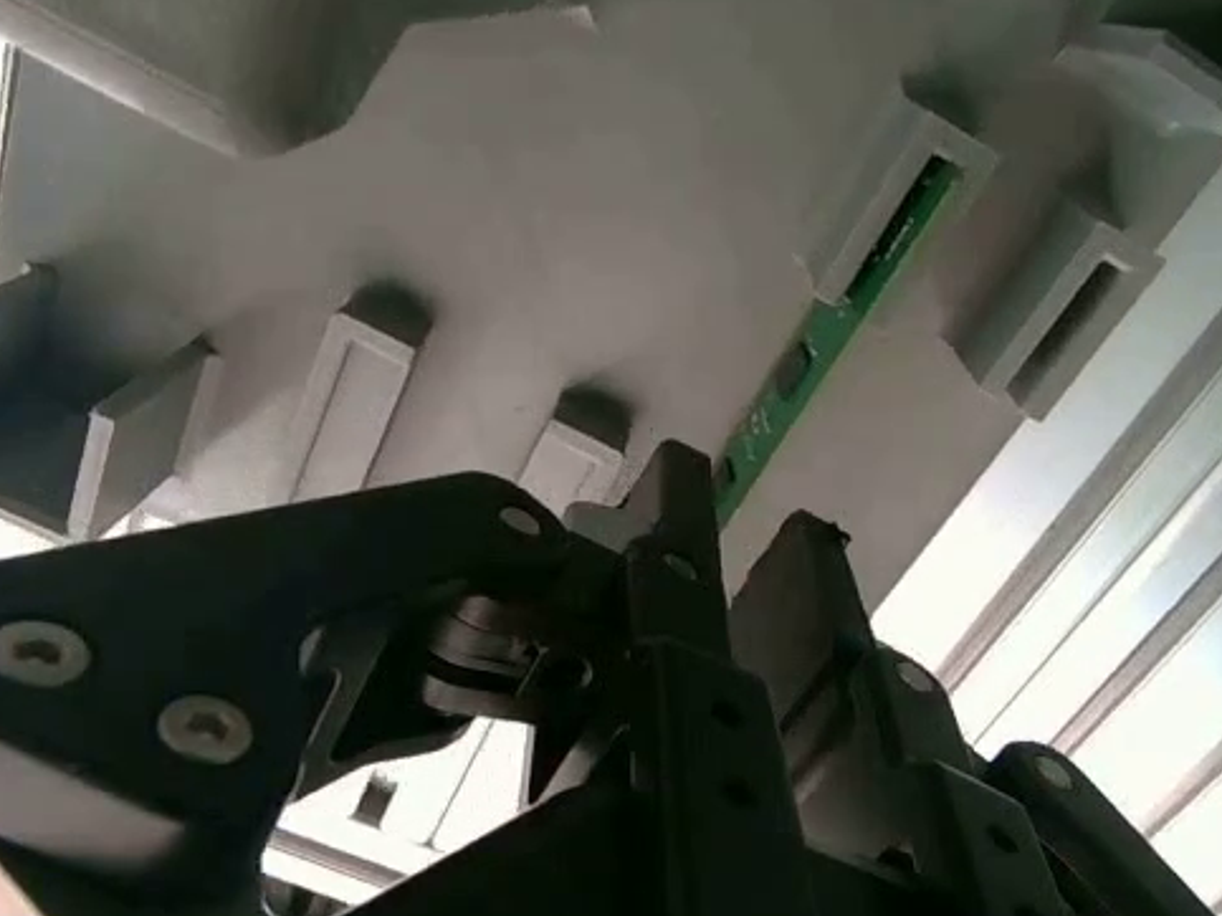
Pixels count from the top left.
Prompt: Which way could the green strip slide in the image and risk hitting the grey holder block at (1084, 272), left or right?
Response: right

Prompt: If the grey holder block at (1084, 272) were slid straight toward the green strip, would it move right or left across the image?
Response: left

